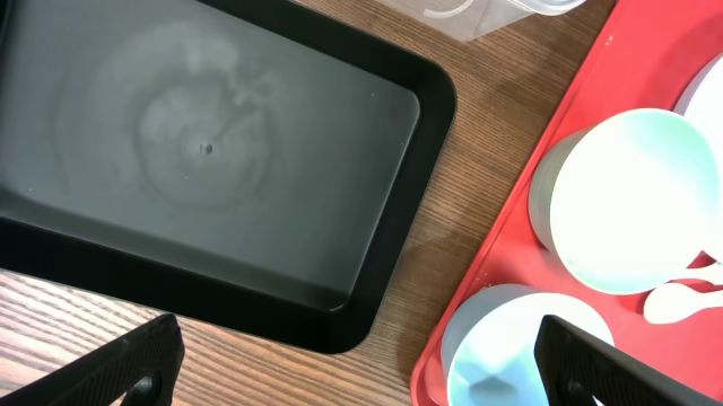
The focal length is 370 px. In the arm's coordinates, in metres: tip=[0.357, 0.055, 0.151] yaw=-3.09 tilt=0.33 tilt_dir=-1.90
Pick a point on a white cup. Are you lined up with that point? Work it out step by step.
White cup: at (626, 190)
Going straight down, the gripper lands at: (331, 218)
Error right in the picture: about 0.221 m
Error up in the picture: about 0.019 m
Picture right, in the arm's axes = (cos(yaw), sin(yaw)) = (cos(-3.09), sin(-3.09)) = (-0.999, -0.052)
Picture up, in the arm's axes = (-sin(yaw), cos(yaw)) = (0.052, -0.999)
Move = error right * picture right + error up * picture up = 0.221 * (-0.999, -0.052) + 0.019 * (0.052, -0.999) = (-0.220, -0.030) m
Goal = tip + move = (0.357, 0.055) + (-0.220, -0.030) = (0.137, 0.025) m
Distance to move = sqrt((-0.220)^2 + (-0.030)^2) = 0.222 m
Lined up (within 0.02 m)? 0.222 >= 0.02, so no
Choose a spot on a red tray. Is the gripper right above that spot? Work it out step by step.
Red tray: at (659, 41)
Going straight down, the gripper lands at: (331, 218)
Error right in the picture: about 0.237 m
Error up in the picture: about 0.126 m
Picture right, in the arm's axes = (cos(yaw), sin(yaw)) = (cos(-3.09), sin(-3.09)) = (-0.999, -0.052)
Picture up, in the arm's axes = (-sin(yaw), cos(yaw)) = (0.052, -0.999)
Move = error right * picture right + error up * picture up = 0.237 * (-0.999, -0.052) + 0.126 * (0.052, -0.999) = (-0.230, -0.138) m
Goal = tip + move = (0.357, 0.055) + (-0.230, -0.138) = (0.127, -0.083) m
Distance to move = sqrt((-0.230)^2 + (-0.138)^2) = 0.268 m
Lined up (within 0.02 m)? 0.268 >= 0.02, so no
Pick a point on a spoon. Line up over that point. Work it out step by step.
Spoon: at (673, 302)
Going straight down, the gripper lands at: (331, 218)
Error right in the picture: about 0.276 m
Error up in the picture: about -0.073 m
Picture right, in the arm's axes = (cos(yaw), sin(yaw)) = (cos(-3.09), sin(-3.09)) = (-0.999, -0.052)
Picture up, in the arm's axes = (-sin(yaw), cos(yaw)) = (0.052, -0.999)
Move = error right * picture right + error up * picture up = 0.276 * (-0.999, -0.052) + (-0.073) * (0.052, -0.999) = (-0.280, 0.059) m
Goal = tip + move = (0.357, 0.055) + (-0.280, 0.059) = (0.077, 0.114) m
Distance to move = sqrt((-0.280)^2 + 0.059^2) = 0.286 m
Lined up already (within 0.02 m)? 0.286 >= 0.02, so no
